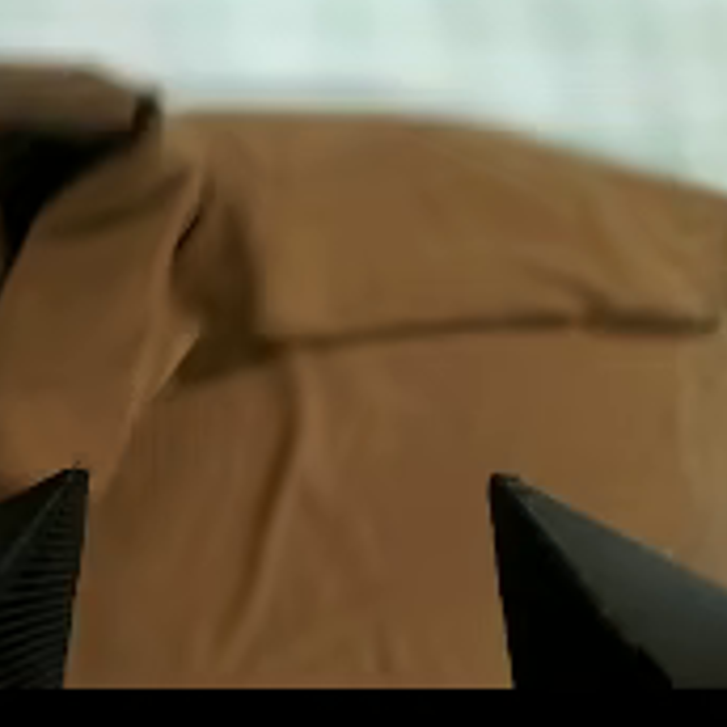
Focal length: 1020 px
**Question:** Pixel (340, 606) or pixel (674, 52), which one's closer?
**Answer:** Pixel (340, 606), it seems.

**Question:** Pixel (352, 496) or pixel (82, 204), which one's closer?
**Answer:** Pixel (82, 204), it seems.

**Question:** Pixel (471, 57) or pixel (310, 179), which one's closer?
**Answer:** Pixel (310, 179), it seems.

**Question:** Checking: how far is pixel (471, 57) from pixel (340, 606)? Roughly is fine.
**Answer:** 259 mm or so.

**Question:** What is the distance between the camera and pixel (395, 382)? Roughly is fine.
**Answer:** The camera is 431 mm from pixel (395, 382).

